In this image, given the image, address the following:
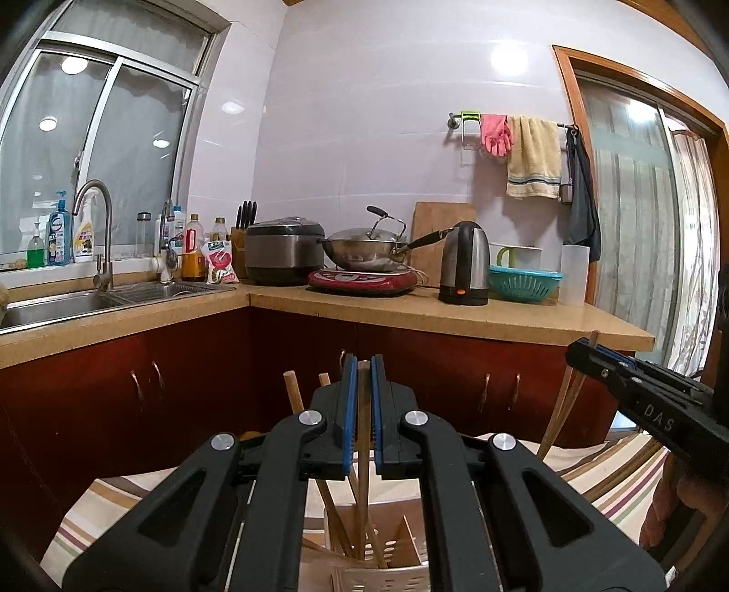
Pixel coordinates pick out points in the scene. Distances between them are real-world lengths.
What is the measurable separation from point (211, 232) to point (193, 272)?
0.228 meters

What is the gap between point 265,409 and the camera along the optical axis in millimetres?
844

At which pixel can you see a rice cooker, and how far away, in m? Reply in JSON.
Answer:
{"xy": [283, 251], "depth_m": 0.908}

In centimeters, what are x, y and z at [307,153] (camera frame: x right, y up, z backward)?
(-29.6, 72.8, -130.3)

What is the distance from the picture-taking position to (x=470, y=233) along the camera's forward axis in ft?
2.274

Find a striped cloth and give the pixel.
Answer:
[110,497]

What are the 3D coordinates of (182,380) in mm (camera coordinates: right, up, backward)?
(-450, -211, -565)

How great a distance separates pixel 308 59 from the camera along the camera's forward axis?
1.234m

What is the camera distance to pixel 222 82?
3.432 feet

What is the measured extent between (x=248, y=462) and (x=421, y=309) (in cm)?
62.3

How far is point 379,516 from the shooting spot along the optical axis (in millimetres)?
162

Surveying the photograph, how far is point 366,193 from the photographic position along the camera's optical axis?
47.75 inches

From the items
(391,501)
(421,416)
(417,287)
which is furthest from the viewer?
(417,287)

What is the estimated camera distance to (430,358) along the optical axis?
615mm

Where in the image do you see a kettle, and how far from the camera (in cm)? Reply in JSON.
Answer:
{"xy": [465, 264], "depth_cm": 70.5}

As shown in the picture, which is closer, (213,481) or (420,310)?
(213,481)

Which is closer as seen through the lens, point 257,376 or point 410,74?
point 257,376

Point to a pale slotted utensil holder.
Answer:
(392, 579)

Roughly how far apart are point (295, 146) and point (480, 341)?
1327mm

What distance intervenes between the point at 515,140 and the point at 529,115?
0.739 ft

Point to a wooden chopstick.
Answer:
[363,437]

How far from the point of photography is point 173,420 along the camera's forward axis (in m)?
0.522

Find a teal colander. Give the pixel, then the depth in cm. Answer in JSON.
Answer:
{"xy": [524, 283], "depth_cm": 77.2}
